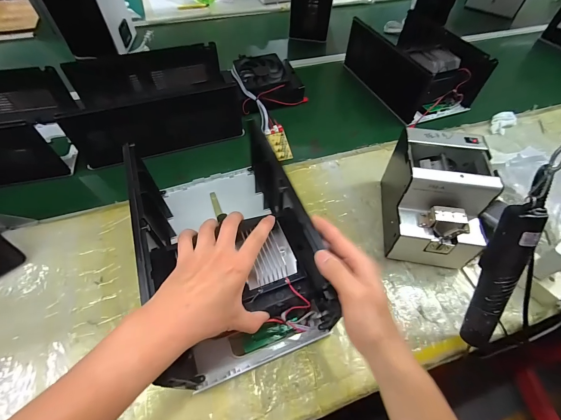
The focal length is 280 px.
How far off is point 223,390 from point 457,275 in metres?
0.40

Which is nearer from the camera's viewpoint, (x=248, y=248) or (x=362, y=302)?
(x=362, y=302)

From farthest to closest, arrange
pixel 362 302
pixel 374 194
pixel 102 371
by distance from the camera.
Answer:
pixel 374 194 > pixel 362 302 > pixel 102 371

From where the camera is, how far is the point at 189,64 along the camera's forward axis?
2.229 ft

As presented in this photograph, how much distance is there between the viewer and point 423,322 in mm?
412

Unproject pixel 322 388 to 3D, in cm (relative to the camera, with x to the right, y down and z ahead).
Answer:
(5.4, 23.2, 35.8)

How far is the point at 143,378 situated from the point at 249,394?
177 mm

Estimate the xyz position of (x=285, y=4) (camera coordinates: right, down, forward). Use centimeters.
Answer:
(1.8, -80.9, 108.8)

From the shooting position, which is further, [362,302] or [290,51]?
[290,51]

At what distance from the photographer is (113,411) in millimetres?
207

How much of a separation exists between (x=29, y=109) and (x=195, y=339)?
0.76 m

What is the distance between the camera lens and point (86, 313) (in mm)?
406

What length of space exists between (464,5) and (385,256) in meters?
1.36

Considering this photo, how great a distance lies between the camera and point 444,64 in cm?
68.2

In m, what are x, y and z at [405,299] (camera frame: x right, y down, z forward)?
(0.194, 0.139, 0.429)

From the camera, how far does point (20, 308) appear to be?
0.41 metres

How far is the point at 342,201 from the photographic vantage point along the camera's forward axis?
54.2cm

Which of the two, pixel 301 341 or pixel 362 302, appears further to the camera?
pixel 301 341

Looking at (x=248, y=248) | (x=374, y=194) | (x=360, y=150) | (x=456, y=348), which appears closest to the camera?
(x=248, y=248)

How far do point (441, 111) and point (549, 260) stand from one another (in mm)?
460

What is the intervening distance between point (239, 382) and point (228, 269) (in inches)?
6.89

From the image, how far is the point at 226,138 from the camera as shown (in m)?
0.64

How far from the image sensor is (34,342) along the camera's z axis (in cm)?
38.2
